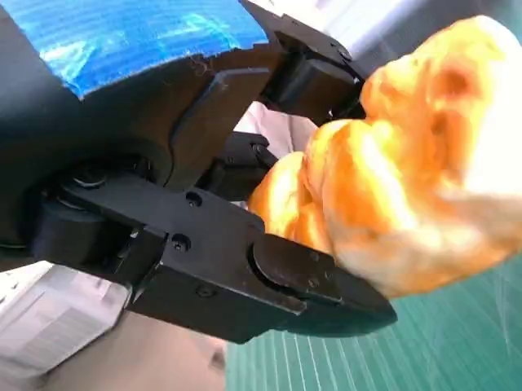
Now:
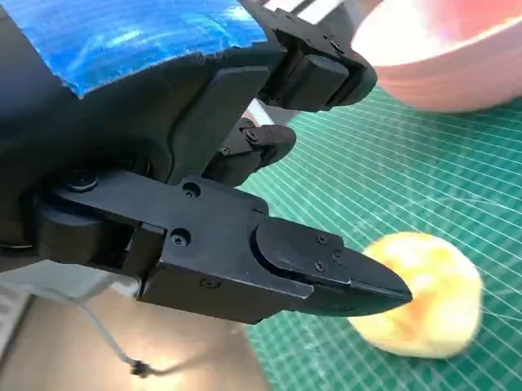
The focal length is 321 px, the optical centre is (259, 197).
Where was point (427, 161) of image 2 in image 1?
out of view
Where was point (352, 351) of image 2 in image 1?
out of view
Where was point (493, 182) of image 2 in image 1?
out of view
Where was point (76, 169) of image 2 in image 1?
on the gripper
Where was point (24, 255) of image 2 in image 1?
on the gripper
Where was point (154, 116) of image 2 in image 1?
on the gripper
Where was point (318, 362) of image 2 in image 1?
out of view
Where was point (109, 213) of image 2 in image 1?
on the gripper
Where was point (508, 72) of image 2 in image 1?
out of view
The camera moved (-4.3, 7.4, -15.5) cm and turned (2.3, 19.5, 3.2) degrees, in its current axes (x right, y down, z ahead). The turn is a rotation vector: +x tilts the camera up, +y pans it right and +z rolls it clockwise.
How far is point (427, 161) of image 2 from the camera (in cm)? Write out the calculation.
Same point in image 1: out of view, so can't triangulate
Depth by eye ≈ 28.5 cm
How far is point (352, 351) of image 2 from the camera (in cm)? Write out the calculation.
Same point in image 1: out of view, so can't triangulate
Depth by eye ≈ 21.4 cm
